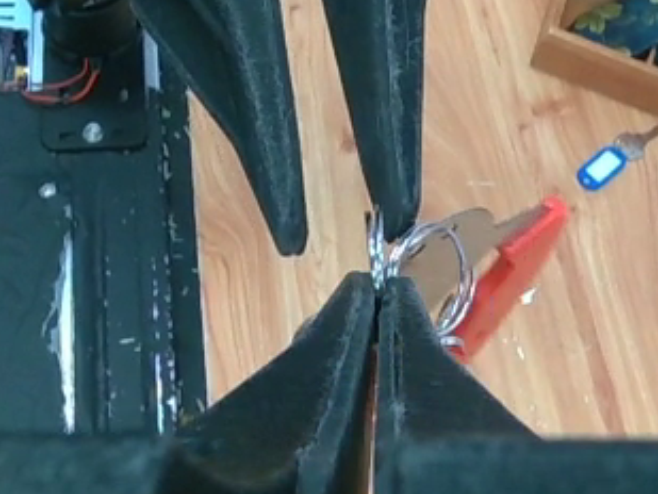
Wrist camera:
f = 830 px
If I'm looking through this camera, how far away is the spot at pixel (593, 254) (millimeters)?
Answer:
608 millimeters
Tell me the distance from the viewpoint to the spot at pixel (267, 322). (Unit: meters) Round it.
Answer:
0.56 meters
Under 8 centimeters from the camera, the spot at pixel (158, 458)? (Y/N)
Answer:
Y
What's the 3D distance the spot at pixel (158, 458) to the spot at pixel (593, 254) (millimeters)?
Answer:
609 millimeters
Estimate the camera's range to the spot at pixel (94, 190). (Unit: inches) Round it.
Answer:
23 inches
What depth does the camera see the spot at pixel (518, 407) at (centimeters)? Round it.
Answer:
56 centimeters
